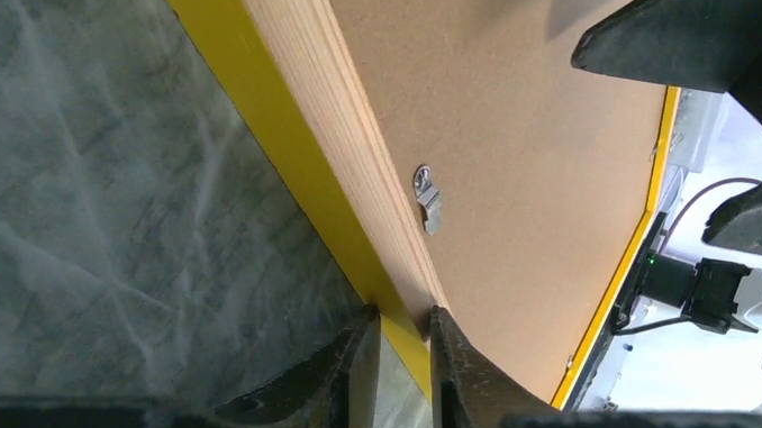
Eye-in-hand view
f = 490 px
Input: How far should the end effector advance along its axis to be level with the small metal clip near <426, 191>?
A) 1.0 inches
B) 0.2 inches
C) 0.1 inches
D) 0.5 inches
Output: A
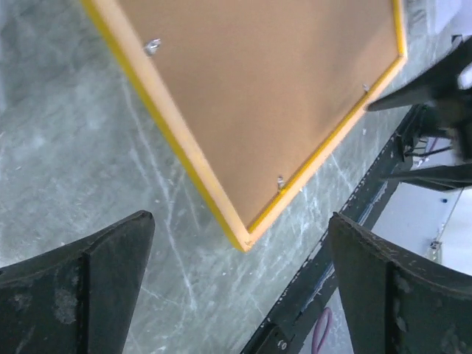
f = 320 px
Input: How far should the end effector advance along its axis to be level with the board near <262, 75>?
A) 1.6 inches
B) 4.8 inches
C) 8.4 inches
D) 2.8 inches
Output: C
